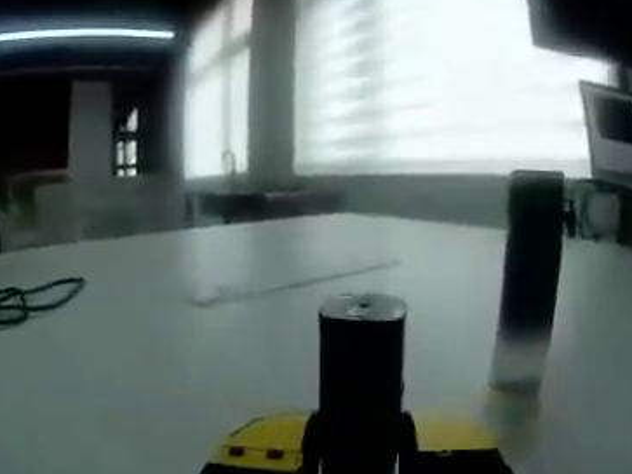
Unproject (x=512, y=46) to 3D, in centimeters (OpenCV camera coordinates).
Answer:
(71.4, -72.3, 109.7)

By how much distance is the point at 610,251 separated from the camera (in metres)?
0.561

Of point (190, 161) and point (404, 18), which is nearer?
point (404, 18)

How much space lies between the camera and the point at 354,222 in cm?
103.6

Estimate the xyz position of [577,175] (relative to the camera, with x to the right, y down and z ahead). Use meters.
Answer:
(0.858, -0.218, 0.988)

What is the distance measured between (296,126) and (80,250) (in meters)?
1.682

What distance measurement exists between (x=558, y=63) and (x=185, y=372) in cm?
136.9

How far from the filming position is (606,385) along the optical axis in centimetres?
16.5

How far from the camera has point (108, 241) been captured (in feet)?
2.934

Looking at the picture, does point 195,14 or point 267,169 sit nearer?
point 267,169

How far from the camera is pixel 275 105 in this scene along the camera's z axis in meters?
2.400

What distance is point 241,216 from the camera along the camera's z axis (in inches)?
82.46

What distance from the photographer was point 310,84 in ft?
6.851

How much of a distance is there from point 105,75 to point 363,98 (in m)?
4.364

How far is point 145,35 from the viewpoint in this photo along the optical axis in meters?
3.348

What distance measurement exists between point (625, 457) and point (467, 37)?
60.35 inches

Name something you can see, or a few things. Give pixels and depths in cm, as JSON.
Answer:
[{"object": "white tabletop", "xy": [87, 391], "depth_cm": 19.5}, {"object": "short dark cap", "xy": [361, 405], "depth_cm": 9.3}]

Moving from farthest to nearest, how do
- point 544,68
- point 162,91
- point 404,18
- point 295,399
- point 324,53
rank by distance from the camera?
1. point 162,91
2. point 324,53
3. point 404,18
4. point 544,68
5. point 295,399
